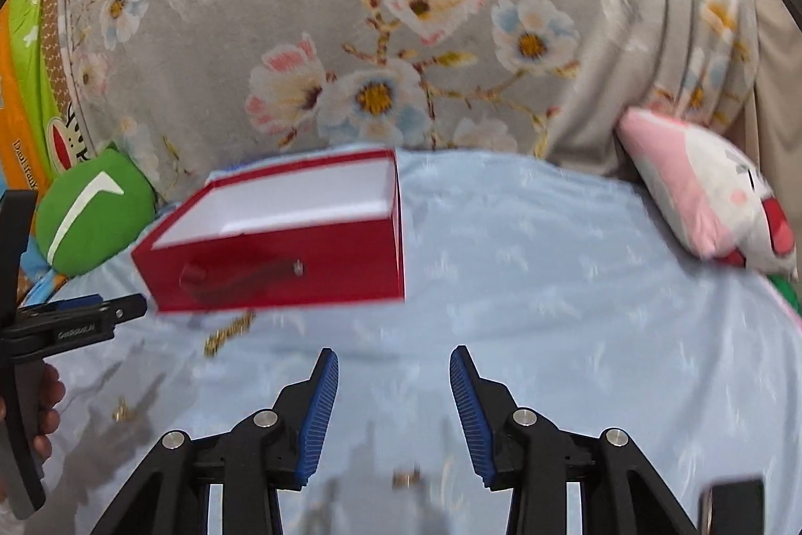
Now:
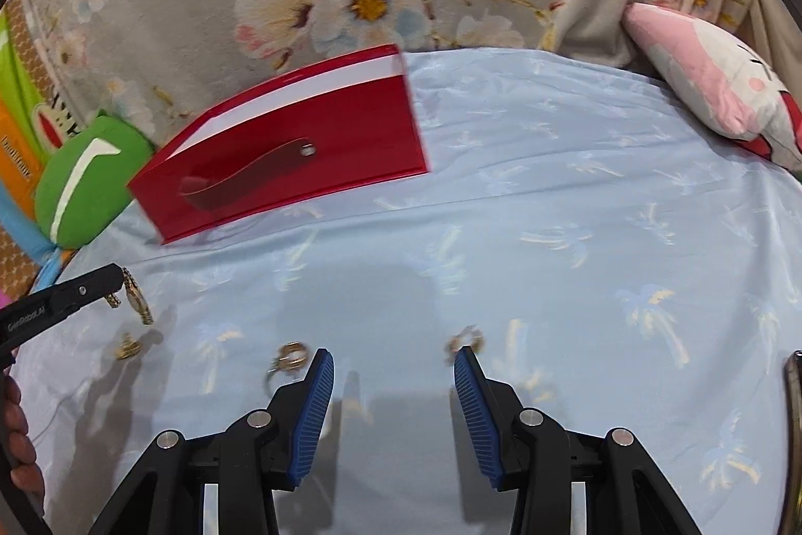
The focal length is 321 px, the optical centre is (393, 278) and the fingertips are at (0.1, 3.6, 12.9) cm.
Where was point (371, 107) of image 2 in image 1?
[359, 240]
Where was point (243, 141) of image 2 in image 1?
[241, 249]
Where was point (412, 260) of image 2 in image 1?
[377, 395]
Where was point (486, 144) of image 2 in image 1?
[460, 271]
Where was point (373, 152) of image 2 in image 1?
[356, 277]
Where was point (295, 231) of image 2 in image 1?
[280, 344]
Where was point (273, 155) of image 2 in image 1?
[267, 270]
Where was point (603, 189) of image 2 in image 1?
[559, 332]
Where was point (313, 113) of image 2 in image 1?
[306, 238]
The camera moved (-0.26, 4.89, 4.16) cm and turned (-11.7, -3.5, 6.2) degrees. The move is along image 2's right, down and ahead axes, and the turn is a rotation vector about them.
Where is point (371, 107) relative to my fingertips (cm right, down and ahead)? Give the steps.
Same point in image 1: (359, 240)
Lens distortion: too large to triangulate
Depth ≈ 23.1 cm
Right of the camera ≈ -1.8 cm
Down from the camera ≈ -13.6 cm
From the fingertips = (right, down, depth) − fingertips = (-1.8, -13.6, 23.1) − (0.1, 3.6, 12.9) = (-1.9, -17.2, 10.2) cm
Between the fingers? no
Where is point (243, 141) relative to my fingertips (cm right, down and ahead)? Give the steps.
Same point in image 1: (241, 249)
Lens distortion: too large to triangulate
Depth ≈ 24.3 cm
Right of the camera ≈ -13.3 cm
Down from the camera ≈ -12.1 cm
From the fingertips = (right, down, depth) − fingertips = (-13.3, -12.1, 24.3) − (0.1, 3.6, 12.9) = (-13.4, -15.7, 11.4) cm
Between the fingers? no
